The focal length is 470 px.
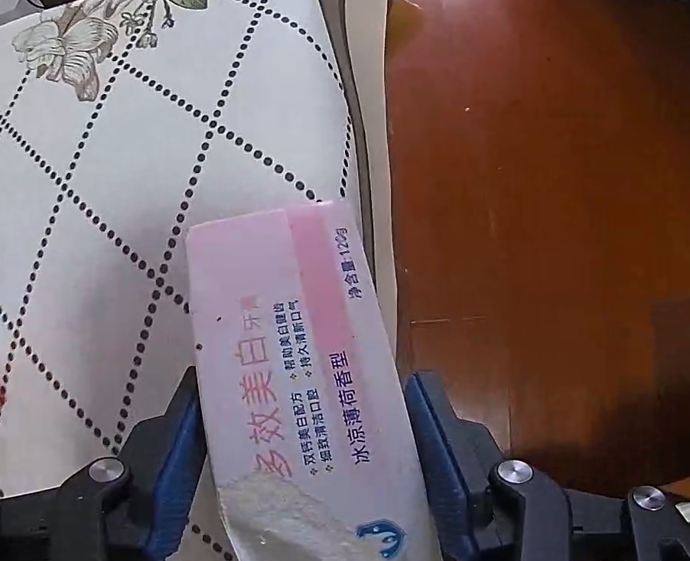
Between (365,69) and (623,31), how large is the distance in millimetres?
772

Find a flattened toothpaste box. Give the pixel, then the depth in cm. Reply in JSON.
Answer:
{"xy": [314, 398], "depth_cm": 10.2}

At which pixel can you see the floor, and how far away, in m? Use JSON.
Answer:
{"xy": [620, 168], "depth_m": 0.616}

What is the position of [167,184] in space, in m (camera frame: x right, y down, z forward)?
(-0.065, -0.035, 0.164)

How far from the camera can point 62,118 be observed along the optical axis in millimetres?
172

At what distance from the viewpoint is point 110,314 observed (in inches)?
6.06

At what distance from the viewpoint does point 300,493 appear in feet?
0.304

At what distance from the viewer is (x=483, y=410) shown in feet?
1.828

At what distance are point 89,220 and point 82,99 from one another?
0.061 meters

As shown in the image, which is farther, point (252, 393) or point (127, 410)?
point (127, 410)

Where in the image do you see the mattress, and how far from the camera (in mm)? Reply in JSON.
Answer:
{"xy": [130, 153], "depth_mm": 167}

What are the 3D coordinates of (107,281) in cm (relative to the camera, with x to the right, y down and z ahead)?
(-8.6, 0.1, 15.6)

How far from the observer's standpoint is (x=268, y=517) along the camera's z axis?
90mm

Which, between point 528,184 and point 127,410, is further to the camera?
point 528,184

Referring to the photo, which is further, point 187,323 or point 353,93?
point 353,93

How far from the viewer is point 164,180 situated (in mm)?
164

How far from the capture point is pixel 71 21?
0.184m

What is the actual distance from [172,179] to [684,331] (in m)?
0.707

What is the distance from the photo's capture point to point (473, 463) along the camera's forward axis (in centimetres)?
8.2

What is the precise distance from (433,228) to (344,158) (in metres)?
0.442
